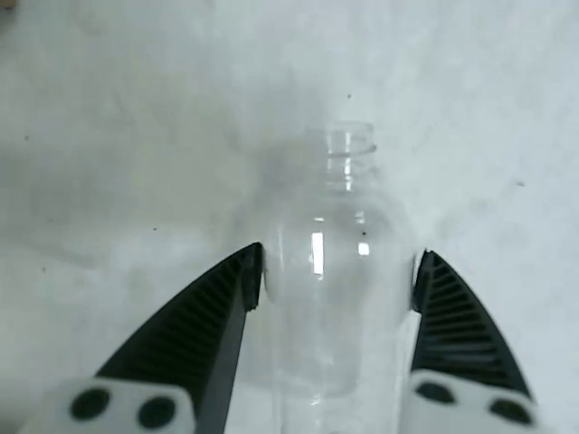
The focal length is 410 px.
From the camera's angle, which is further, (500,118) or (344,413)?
(344,413)

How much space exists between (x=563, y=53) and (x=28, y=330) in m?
0.197

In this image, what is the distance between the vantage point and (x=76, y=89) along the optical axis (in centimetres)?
11.9

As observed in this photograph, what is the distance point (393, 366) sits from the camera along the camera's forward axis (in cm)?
15.2

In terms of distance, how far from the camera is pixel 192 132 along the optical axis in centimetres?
12.4

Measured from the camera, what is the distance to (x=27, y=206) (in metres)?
0.131

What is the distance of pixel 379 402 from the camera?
159mm

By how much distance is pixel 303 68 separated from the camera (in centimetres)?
11.9

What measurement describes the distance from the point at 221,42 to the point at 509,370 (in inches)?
4.29

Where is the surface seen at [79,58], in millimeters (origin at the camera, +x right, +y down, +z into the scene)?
(-63, -45, 117)

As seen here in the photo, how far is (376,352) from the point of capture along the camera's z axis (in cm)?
14.9

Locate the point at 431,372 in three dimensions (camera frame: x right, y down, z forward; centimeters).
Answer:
(2.7, 3.2, 8.4)

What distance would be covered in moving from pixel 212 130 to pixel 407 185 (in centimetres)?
6.4

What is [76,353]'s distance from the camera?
150 mm

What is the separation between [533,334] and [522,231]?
43 millimetres

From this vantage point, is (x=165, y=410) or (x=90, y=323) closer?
(x=165, y=410)

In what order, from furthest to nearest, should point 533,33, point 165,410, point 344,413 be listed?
1. point 344,413
2. point 533,33
3. point 165,410

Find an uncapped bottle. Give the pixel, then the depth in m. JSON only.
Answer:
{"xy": [335, 272], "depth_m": 0.137}
